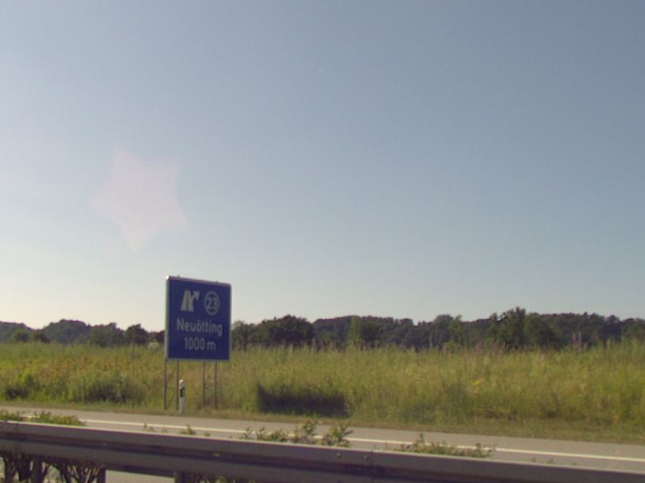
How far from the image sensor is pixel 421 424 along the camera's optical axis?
23854mm

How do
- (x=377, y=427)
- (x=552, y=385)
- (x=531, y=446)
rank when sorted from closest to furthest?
1. (x=531, y=446)
2. (x=377, y=427)
3. (x=552, y=385)

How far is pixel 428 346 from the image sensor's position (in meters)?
30.3

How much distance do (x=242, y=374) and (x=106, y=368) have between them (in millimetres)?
8981

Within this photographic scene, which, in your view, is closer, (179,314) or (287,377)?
(179,314)

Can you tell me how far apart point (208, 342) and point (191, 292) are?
5.73ft

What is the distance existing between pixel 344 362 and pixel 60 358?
48.8 ft

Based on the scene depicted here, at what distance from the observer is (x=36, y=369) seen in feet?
124

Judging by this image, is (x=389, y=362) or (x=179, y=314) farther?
(x=389, y=362)

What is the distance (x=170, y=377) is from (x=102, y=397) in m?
2.62

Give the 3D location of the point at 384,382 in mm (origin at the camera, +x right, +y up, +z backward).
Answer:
(1819, -4125, -26732)

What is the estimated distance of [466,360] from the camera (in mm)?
31430

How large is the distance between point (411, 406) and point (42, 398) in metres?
15.0

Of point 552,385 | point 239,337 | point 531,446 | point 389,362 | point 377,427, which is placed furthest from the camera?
point 389,362

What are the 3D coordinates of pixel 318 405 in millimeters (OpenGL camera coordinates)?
(-118, -4802, -26562)

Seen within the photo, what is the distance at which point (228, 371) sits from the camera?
32122 mm

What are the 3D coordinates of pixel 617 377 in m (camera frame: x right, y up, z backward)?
(7.85, -3.64, -24.97)

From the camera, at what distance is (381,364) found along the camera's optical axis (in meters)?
31.5

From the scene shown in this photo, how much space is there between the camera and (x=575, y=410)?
2272cm

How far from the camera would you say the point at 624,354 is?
90.5 feet

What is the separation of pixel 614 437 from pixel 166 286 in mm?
13396

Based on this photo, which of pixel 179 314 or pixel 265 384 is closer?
pixel 179 314

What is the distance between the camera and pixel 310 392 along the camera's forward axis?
88.6 ft
